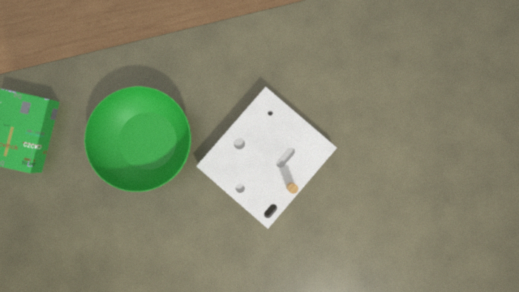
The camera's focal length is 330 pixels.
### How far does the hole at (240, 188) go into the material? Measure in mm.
6

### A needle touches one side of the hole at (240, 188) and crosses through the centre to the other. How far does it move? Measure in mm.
12

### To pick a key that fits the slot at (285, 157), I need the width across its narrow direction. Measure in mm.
11

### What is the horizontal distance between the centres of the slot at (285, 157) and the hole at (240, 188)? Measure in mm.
70

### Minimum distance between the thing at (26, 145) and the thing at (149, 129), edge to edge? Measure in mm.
66

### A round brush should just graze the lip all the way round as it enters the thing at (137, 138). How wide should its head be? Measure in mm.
126

